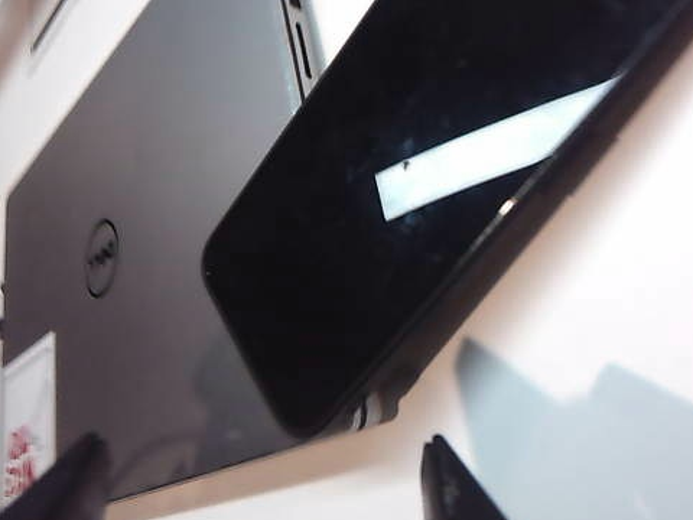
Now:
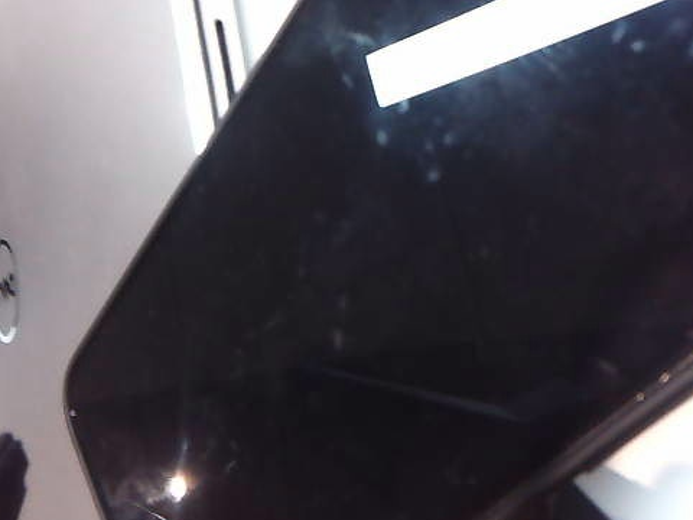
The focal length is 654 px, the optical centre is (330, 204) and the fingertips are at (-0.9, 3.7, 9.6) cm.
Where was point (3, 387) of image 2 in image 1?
[91, 337]
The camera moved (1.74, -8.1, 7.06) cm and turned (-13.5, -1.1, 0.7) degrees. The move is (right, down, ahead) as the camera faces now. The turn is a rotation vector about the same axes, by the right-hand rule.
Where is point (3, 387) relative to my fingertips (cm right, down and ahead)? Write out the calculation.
Same point in image 1: (91, 337)
Lens distortion: small
Corrected for the turn = (91, 337) rotated by (13.5, 1.1, -0.7) degrees = (110, 183)
Shift in y = 183 - 387 = -204 px
Pixels from centre = 183 - 204 = -21 px
Depth = (focal length * move down - pixels from centre * move ahead) / shift = (654 * (-8.1) - (-21) * 7.06) / (-204) = (-5297.4 - (-148.26)) / (-204) = -5149.14 / (-204) = 25.2 cm
Right of the camera = (x - centre x) * depth / focal length = (3 - 330) * 25.2 / 654 = -12.6 cm
Down from the camera = (y - centre y) * depth / focal length = (387 - 204) * 25.2 / 654 = 7.1 cm
Offset = (right, down, depth) - fingertips = (-12.6, 7.1, 25.2) - (-0.9, 3.7, 9.6) = (-11.7, 3.4, 15.6) cm
If I closed now, would that point be between the fingertips? no
